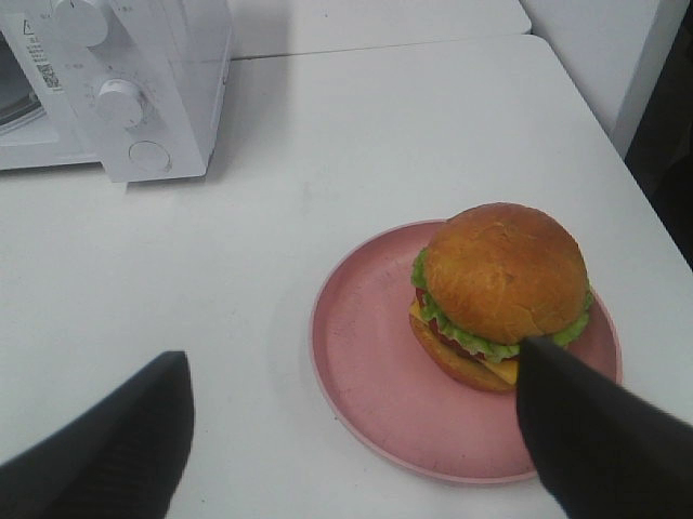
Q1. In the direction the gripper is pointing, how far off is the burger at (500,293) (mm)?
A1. 191

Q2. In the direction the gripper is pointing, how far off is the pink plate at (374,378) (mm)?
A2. 226

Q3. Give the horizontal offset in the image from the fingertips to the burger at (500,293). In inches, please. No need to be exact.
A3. right 4

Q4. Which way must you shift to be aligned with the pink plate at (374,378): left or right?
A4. right

